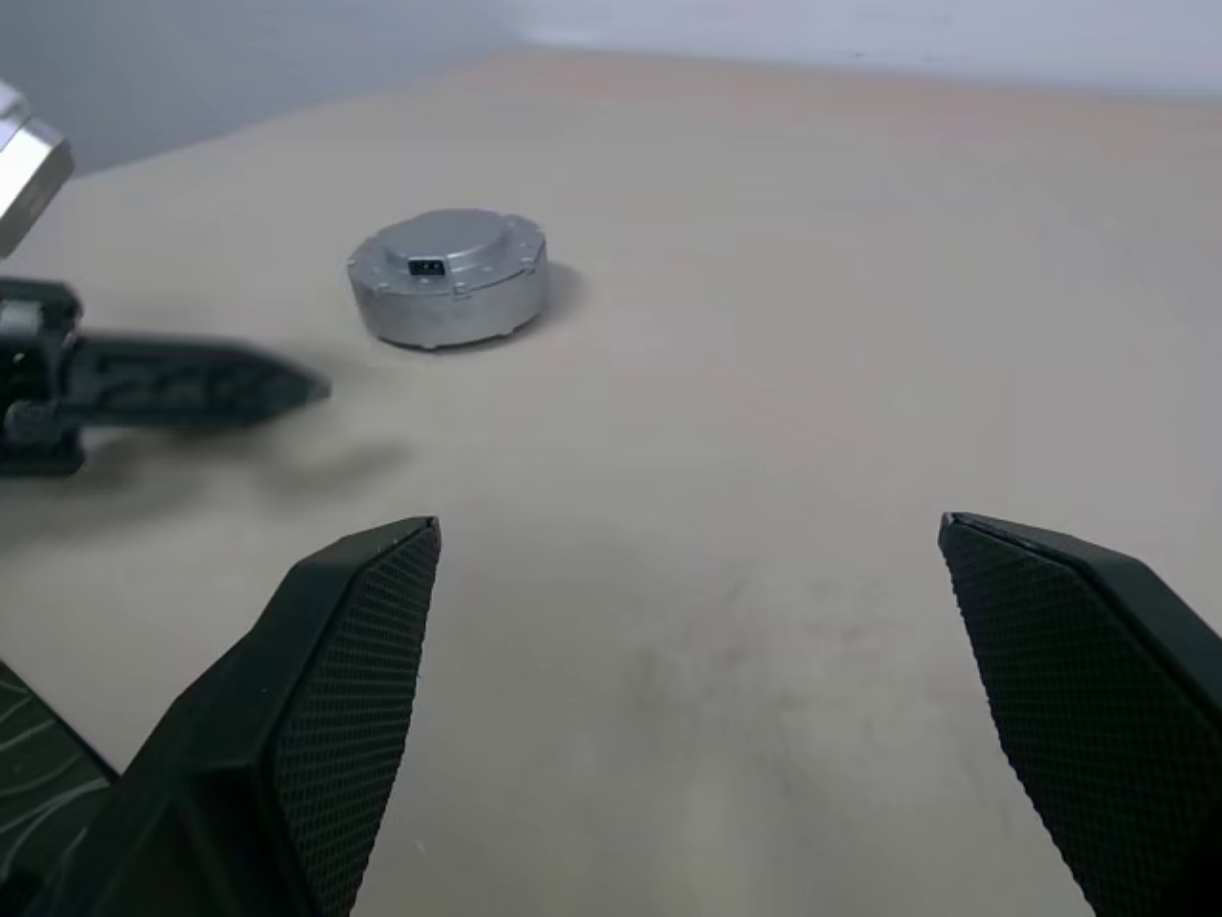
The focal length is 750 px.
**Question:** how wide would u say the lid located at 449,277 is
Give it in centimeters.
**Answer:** 8.4 centimeters.

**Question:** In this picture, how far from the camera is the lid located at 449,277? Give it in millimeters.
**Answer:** 309 millimeters.

